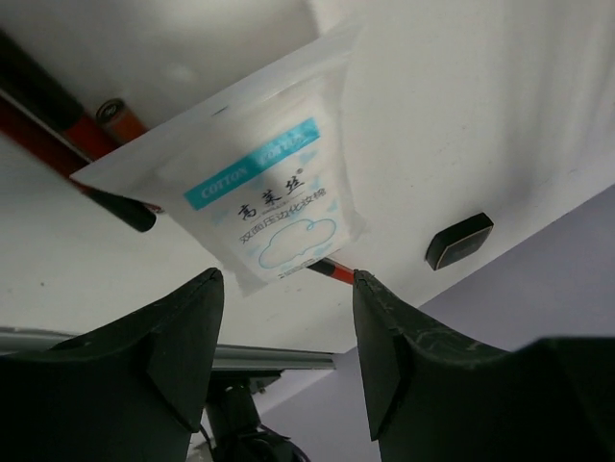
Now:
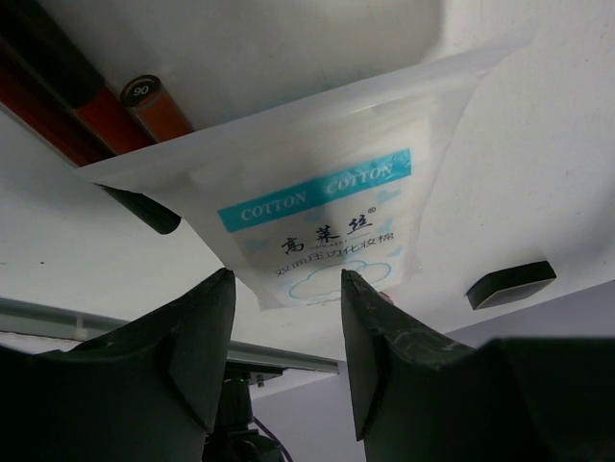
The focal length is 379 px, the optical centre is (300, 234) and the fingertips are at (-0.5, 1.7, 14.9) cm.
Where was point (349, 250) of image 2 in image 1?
[293, 209]
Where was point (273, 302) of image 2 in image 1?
[248, 274]
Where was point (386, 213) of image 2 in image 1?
[312, 171]
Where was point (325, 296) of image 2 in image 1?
[290, 263]
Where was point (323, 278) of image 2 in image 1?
[282, 242]
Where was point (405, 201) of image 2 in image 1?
[323, 159]
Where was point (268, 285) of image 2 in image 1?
[239, 254]
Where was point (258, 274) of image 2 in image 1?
[228, 245]
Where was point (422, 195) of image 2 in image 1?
[335, 152]
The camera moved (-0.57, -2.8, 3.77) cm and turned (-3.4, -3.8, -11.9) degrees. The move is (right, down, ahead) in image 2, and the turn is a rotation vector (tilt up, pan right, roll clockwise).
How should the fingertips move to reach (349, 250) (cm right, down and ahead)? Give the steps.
In image 1: (293, 209)
Lens distortion: small
Without the rotation = (293, 209) rotated by (3.4, 3.8, 11.9) degrees = (326, 188)
Shift in y = 188 - 250 = -62 px
Pixels from centre = 188 - 234 = -46 px
Depth = (focal length * move down - pixels from centre * move ahead) / shift = (379 * (-2.8) - (-46) * 3.77) / (-62) = (-1061.2 - (-173.42)) / (-62) = -887.78 / (-62) = 14.3 cm
Right of the camera = (x - centre x) * depth / focal length = (349 - 300) * 14.3 / 379 = 1.8 cm
Down from the camera = (y - centre y) * depth / focal length = (250 - 234) * 14.3 / 379 = 0.6 cm
Offset = (right, down, depth) - fingertips = (1.8, 0.6, 14.3) - (-0.5, 1.7, 14.9) = (2.3, -1.1, -0.6) cm
Between the fingers? maybe
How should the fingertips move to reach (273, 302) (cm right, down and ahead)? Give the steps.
In image 1: (248, 274)
Lens distortion: small
Without the rotation = (248, 274) rotated by (3.4, 3.8, 11.9) degrees = (269, 242)
Shift in y = 242 - 302 = -60 px
Pixels from centre = 242 - 234 = 8 px
Depth = (focal length * move down - pixels from centre * move ahead) / shift = (379 * (-2.8) - 8 * 3.77) / (-60) = (-1061.2 - 30.16) / (-60) = -1091.36 / (-60) = 18.2 cm
Right of the camera = (x - centre x) * depth / focal length = (273 - 300) * 18.2 / 379 = -1.3 cm
Down from the camera = (y - centre y) * depth / focal length = (302 - 234) * 18.2 / 379 = 3.3 cm
Offset = (right, down, depth) - fingertips = (-1.3, 3.3, 18.2) - (-0.5, 1.7, 14.9) = (-0.8, 1.6, 3.3) cm
Between the fingers? no
